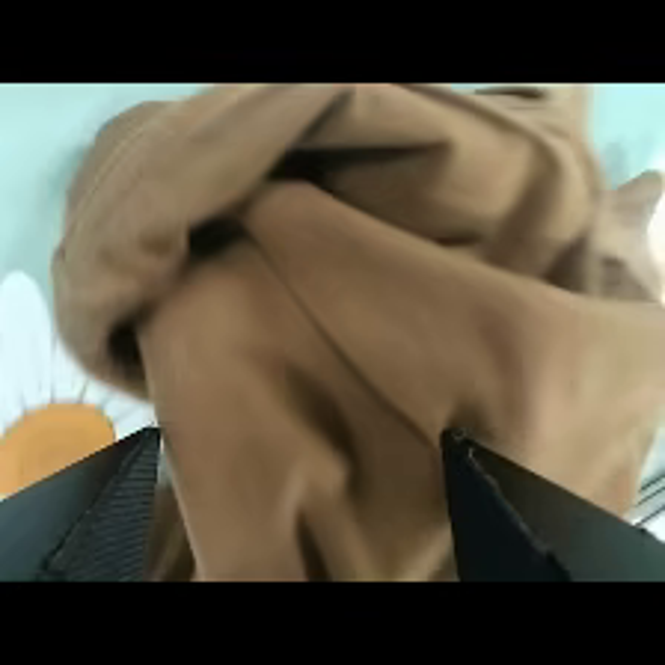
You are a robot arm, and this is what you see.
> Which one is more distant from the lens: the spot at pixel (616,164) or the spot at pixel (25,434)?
The spot at pixel (616,164).
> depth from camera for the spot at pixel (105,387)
21.7 cm.
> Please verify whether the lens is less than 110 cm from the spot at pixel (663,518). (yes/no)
Yes.
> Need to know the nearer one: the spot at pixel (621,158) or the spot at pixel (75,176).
The spot at pixel (75,176).
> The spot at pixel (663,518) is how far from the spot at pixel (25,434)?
44.6 cm.
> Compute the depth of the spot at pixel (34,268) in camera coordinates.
19.2 cm.
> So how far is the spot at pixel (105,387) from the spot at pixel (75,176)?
6.4 cm.
